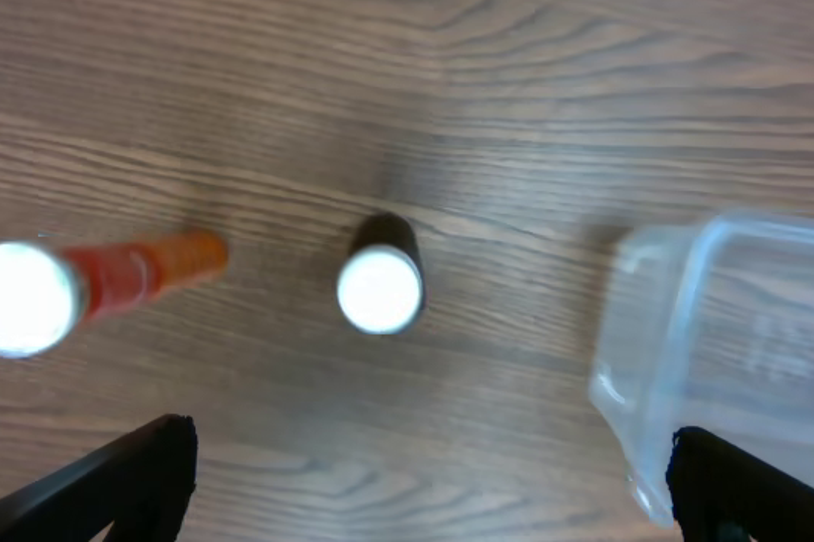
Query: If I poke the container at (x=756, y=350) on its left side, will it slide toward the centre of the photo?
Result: no
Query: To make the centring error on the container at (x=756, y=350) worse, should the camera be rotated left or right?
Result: left
